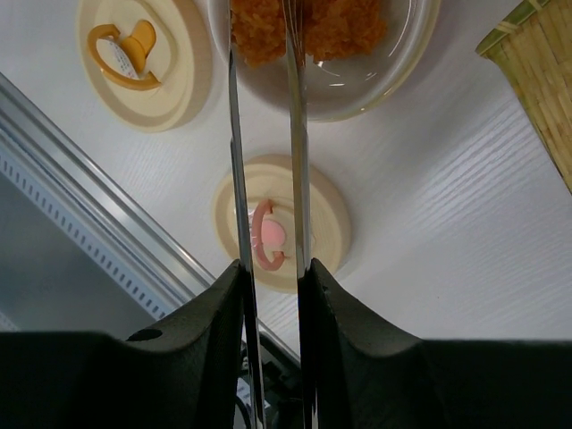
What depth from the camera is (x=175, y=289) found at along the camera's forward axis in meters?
0.39

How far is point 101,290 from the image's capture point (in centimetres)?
45.1

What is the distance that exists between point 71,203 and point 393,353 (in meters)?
0.44

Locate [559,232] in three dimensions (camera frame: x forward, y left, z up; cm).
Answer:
(20.9, -16.6, -0.9)

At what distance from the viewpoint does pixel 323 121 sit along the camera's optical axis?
0.590 feet

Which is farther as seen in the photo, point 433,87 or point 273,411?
point 273,411

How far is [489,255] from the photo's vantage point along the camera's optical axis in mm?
233

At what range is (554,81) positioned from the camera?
161mm

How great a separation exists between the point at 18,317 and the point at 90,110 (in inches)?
19.48

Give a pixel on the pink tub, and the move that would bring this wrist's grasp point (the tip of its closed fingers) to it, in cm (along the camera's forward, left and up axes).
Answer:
(385, 84), offset (1.2, -5.0, 8.1)

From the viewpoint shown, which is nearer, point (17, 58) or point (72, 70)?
point (72, 70)

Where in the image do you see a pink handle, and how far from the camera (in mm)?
[273,236], 275 mm

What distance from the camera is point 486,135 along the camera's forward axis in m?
0.20

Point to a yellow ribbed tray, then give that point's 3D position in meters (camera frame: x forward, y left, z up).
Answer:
(536, 80), at (0.163, -0.118, 0.064)

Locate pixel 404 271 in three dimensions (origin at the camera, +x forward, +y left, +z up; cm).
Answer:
(26.5, -9.0, -4.1)

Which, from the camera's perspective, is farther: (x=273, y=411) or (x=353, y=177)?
(x=273, y=411)

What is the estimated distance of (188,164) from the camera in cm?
30.5

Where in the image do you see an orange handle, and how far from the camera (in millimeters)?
(142,58), 255 millimeters

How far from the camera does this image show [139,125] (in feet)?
0.93

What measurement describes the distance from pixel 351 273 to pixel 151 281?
237 millimetres

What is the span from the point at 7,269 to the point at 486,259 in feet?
2.14
